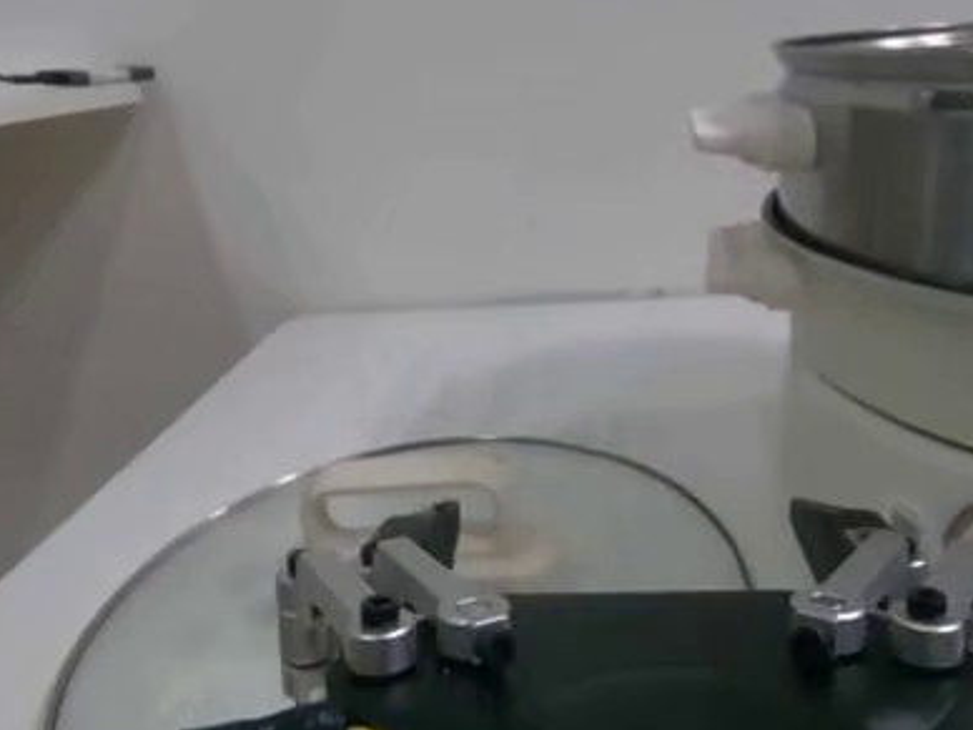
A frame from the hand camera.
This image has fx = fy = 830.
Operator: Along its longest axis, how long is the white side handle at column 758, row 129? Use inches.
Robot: Approximately 1.8 inches.
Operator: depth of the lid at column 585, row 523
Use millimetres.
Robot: Roughly 408 millimetres.
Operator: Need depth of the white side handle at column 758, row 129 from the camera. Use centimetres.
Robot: It's roughly 31.4 centimetres from the lens.
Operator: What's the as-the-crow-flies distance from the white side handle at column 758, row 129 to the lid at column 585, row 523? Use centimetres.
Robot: Looks like 20.7 centimetres.
